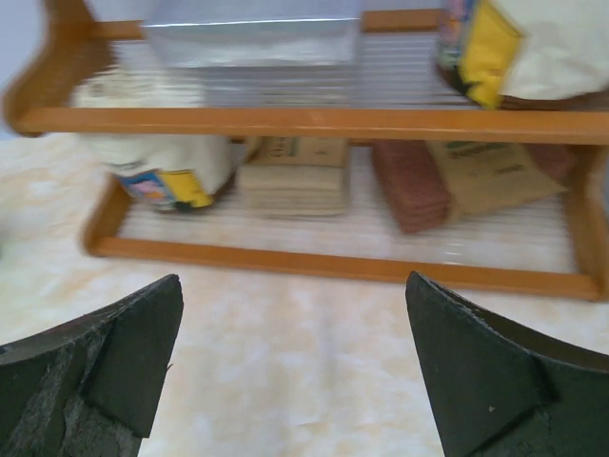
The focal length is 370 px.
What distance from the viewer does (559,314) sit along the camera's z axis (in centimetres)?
31.9

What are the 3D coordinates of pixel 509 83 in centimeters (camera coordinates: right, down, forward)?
(12.4, -9.0, 22.3)

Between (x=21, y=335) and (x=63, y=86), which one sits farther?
(x=21, y=335)

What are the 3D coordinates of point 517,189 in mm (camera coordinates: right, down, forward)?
(176, -35, 306)

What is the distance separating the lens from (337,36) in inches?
10.65

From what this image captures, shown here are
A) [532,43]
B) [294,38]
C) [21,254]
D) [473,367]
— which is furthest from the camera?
[21,254]

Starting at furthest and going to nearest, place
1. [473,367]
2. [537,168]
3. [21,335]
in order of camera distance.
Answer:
[21,335] > [537,168] > [473,367]

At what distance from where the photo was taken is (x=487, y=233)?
36.7 centimetres

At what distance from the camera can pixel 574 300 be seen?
324 mm

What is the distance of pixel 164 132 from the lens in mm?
285

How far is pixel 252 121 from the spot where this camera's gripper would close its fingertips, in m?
0.158

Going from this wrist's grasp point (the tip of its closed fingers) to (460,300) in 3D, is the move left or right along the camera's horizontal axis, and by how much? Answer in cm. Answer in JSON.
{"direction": "right", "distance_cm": 5.2}

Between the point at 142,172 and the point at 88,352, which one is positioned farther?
the point at 142,172

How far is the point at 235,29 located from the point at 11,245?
36.9cm

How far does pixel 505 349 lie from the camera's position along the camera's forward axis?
80 millimetres

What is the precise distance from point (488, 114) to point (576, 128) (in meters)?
0.051

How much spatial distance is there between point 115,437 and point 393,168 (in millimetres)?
293

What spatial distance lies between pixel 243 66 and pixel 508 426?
30.6 cm

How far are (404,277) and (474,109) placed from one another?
0.150m

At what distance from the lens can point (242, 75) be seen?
12.57 inches

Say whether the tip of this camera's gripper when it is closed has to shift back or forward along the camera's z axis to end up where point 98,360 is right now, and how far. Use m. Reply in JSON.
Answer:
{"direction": "back", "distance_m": 0.064}

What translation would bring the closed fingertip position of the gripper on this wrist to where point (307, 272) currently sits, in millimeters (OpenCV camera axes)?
(7, 18, 196)

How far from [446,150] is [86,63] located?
0.346 metres

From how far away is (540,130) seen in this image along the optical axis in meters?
0.228

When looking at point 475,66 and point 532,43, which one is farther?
point 475,66

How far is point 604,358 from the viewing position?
0.074 metres

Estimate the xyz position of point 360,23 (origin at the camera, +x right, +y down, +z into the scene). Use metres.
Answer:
(0.040, -0.150, 0.267)
